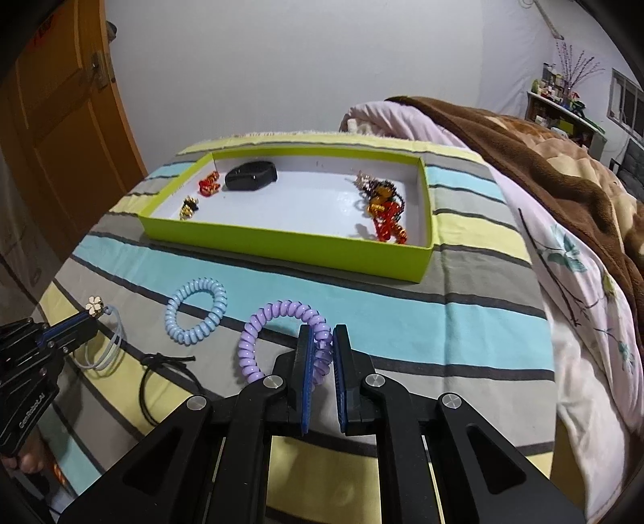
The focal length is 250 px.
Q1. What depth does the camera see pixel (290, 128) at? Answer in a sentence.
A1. Looking through the camera, pixel (290, 128) is about 117.4 centimeters away.

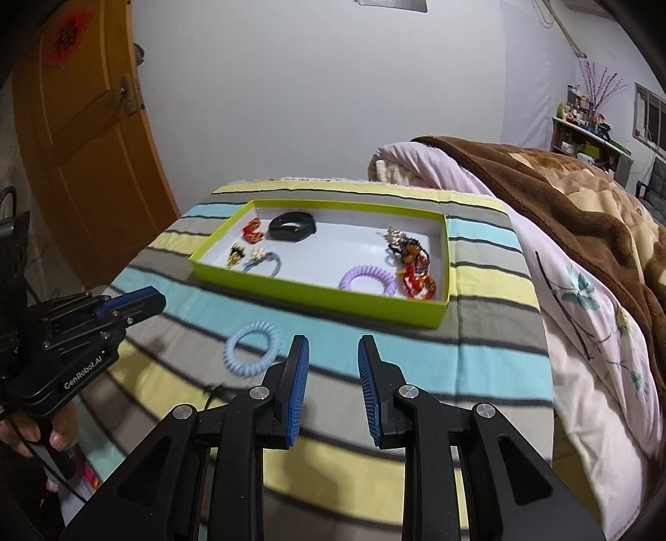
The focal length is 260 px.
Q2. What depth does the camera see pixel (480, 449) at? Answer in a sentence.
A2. Looking through the camera, pixel (480, 449) is about 5.2 centimeters away.

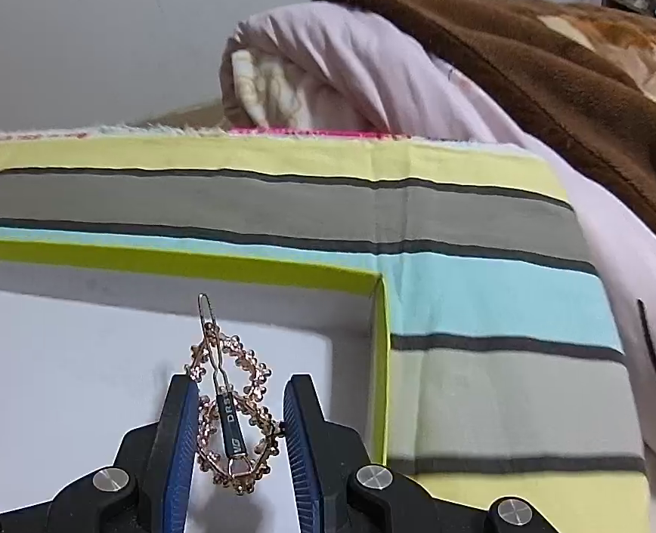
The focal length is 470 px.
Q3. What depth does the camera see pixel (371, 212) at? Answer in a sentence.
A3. Looking through the camera, pixel (371, 212) is about 23.6 centimeters away.

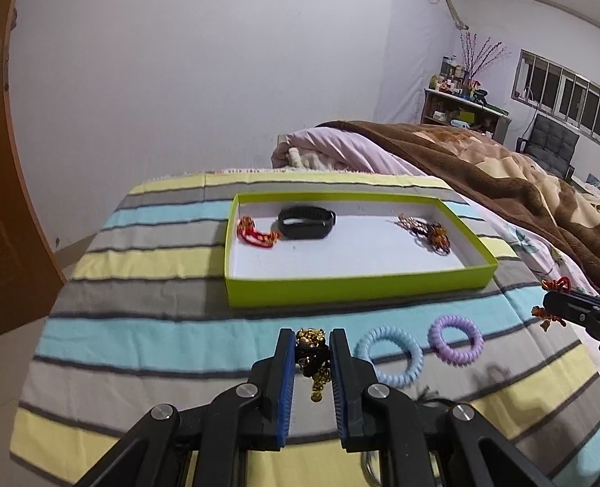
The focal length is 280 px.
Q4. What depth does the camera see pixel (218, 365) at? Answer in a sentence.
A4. Looking through the camera, pixel (218, 365) is about 18.4 centimeters away.

